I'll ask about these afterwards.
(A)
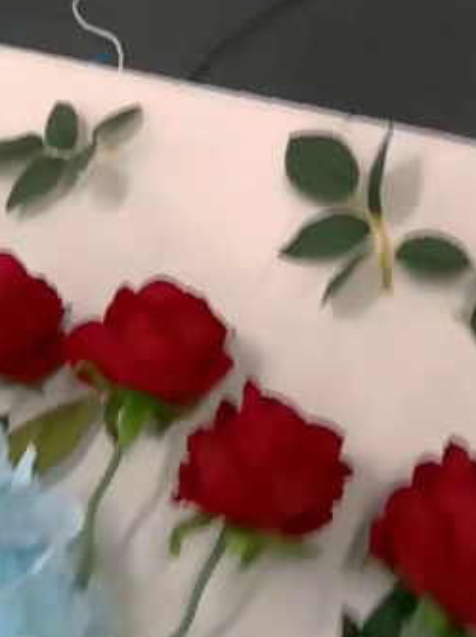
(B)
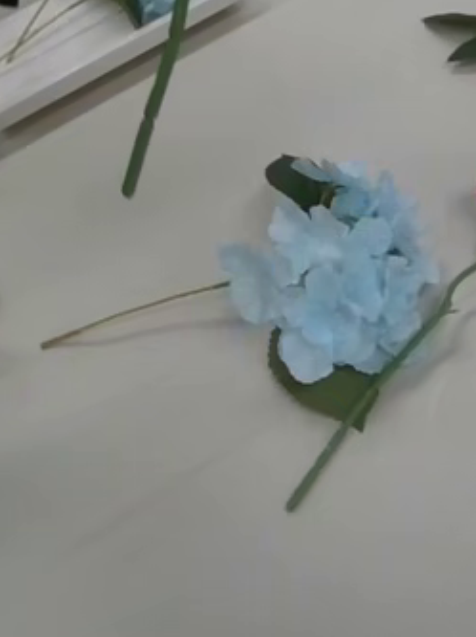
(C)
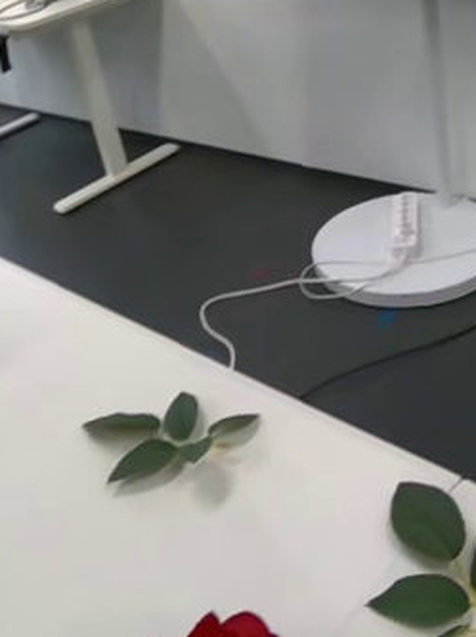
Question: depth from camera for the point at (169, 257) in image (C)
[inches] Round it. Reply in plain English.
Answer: Close to 93 inches.

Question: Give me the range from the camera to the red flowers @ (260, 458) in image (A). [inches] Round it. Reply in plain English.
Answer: About 14 inches from the camera.

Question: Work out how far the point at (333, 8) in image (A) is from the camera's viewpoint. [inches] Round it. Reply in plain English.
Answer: I'd say 63 inches.

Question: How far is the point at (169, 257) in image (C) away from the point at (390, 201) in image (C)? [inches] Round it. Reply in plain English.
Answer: Close to 28 inches.

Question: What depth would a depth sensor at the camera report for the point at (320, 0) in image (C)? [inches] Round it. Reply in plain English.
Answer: Somewhere near 84 inches.

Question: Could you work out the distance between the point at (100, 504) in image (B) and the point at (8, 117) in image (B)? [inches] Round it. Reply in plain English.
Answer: Around 17 inches, point to point.

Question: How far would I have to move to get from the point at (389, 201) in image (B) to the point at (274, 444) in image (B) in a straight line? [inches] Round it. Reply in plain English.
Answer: Estimated: 7 inches.

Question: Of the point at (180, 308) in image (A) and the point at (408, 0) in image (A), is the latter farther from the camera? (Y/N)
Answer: Y

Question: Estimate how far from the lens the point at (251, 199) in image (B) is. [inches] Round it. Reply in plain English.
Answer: Approximately 26 inches.

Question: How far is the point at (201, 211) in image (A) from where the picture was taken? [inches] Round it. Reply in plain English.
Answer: Maybe 20 inches.

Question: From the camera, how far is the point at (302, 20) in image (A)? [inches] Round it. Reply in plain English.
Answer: Maybe 63 inches.

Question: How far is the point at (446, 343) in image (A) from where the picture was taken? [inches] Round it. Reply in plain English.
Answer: About 17 inches.

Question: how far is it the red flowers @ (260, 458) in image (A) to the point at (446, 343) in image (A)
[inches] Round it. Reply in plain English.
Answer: They're about 5 inches apart.

